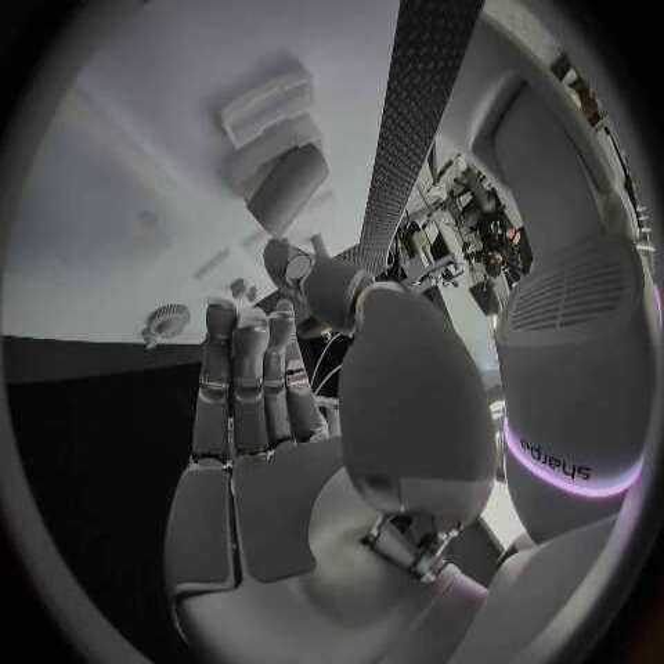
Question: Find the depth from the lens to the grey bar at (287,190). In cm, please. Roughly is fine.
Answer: roughly 11 centimeters

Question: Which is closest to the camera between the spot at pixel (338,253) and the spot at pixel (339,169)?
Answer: the spot at pixel (339,169)

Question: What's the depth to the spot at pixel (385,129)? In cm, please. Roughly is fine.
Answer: roughly 14 centimeters

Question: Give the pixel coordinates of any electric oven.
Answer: no electric oven in this image

